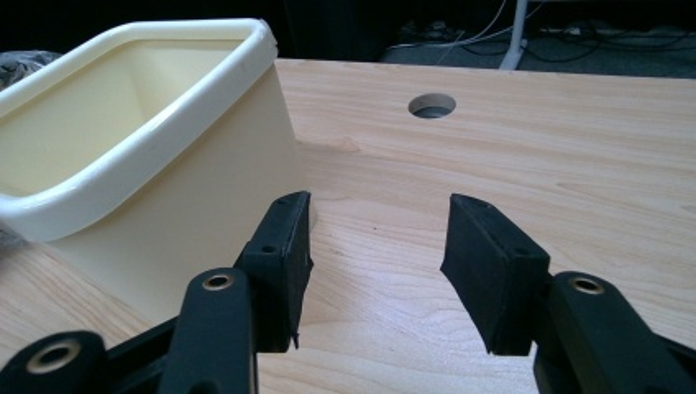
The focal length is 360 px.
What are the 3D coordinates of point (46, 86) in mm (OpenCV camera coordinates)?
(-198, -73, 233)

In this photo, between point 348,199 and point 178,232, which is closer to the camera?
point 178,232

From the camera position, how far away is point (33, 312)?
0.282m

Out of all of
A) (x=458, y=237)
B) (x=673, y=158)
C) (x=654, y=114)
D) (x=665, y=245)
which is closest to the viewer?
(x=458, y=237)

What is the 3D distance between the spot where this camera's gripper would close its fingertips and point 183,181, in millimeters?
103

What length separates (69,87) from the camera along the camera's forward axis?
0.245 metres

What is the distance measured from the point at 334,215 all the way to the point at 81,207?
18.8 centimetres

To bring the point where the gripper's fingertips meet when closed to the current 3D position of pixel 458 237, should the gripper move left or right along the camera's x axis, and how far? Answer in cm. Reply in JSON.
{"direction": "right", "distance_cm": 2.0}

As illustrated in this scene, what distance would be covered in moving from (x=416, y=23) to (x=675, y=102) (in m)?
1.962

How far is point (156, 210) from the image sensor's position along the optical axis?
15.8 centimetres

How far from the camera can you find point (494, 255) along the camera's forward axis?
0.244 ft

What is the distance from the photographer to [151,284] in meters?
0.171

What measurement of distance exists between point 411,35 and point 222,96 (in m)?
2.071

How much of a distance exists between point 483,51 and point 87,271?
1.906 meters

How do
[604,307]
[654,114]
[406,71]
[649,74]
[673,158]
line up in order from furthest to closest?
[649,74] > [406,71] > [654,114] > [673,158] > [604,307]

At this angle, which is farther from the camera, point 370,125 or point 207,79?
point 370,125

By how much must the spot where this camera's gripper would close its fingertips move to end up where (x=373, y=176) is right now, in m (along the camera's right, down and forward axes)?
(0.015, -0.025, 0.209)

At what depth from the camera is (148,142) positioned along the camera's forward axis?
14.2cm

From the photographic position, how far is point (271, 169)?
22.6 cm

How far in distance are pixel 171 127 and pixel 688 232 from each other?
310 millimetres

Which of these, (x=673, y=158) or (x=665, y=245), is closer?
(x=665, y=245)

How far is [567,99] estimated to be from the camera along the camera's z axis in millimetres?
348

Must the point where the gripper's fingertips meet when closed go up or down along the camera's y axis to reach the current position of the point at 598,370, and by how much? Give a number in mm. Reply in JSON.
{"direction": "down", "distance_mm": 18}

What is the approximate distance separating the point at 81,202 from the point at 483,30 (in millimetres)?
2030

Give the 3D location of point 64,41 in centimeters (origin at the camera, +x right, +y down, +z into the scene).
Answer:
(-73.5, -40.3, 92.1)

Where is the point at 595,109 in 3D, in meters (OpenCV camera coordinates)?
(0.231, -0.081, 0.330)

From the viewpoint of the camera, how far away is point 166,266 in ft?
0.564
